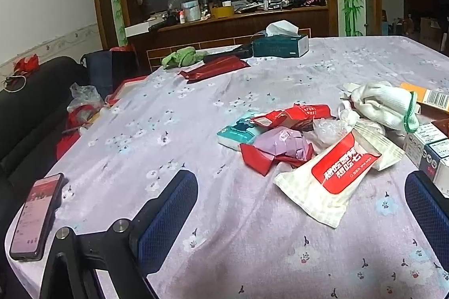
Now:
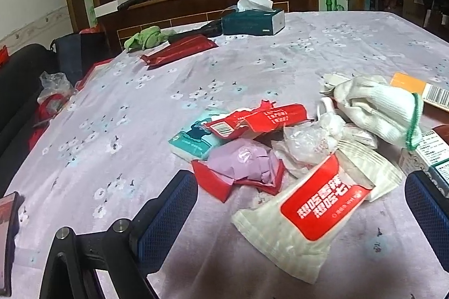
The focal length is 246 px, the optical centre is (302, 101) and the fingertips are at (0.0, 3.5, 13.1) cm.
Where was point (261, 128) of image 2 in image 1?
[297, 116]
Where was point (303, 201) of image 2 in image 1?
[328, 166]
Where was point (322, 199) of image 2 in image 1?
[342, 165]
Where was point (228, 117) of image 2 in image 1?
[267, 114]
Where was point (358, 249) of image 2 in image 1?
[370, 206]
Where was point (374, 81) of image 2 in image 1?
[381, 84]
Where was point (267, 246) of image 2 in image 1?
[300, 199]
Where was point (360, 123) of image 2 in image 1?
[371, 116]
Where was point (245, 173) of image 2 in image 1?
[284, 149]
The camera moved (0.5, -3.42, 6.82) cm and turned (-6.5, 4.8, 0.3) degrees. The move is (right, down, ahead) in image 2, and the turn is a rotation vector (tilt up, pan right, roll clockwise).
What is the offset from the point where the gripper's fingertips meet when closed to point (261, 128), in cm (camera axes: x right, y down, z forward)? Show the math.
In image 1: (297, 116)
Lens distortion: small
Without the rotation = (297, 116) rotated by (6.5, -4.8, -0.3) degrees = (276, 88)
Disparity in y = 88 - 128 = -40 px
Pixels from centre = 88 - 101 = -13 px
Depth = (focal length * move down - pixels from centre * move ahead) / disparity = (246 * (-3.42) - (-13) * 6.82) / (-40) = (-841.32 - (-88.66)) / (-40) = -752.66 / (-40) = 18.8 cm
Right of the camera = (x - centre x) * depth / focal length = (261 - 302) * 18.8 / 246 = -3.1 cm
Down from the camera = (y - centre y) * depth / focal length = (128 - 101) * 18.8 / 246 = 2.1 cm
From the fingertips = (right, down, depth) - fingertips = (-3.1, 2.1, 18.8) - (0.0, 3.5, 13.1) = (-3.1, -1.4, 5.7) cm
Between the fingers? no
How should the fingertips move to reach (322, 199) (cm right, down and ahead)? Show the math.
In image 1: (342, 165)
Lens distortion: small
Without the rotation = (342, 165) rotated by (6.5, -4.8, -0.3) degrees = (321, 135)
Disparity in y = 135 - 199 = -64 px
Pixels from centre = 135 - 101 = 34 px
Depth = (focal length * move down - pixels from centre * move ahead) / disparity = (246 * (-3.42) - 34 * 6.82) / (-64) = (-841.32 - 231.88) / (-64) = -1073.2 / (-64) = 16.8 cm
Right of the camera ~ 1.4 cm
Down from the camera ~ 7.1 cm
From the fingertips = (right, down, depth) - fingertips = (1.4, 7.1, 16.8) - (0.0, 3.5, 13.1) = (1.4, 3.6, 3.7) cm
Between the fingers? no
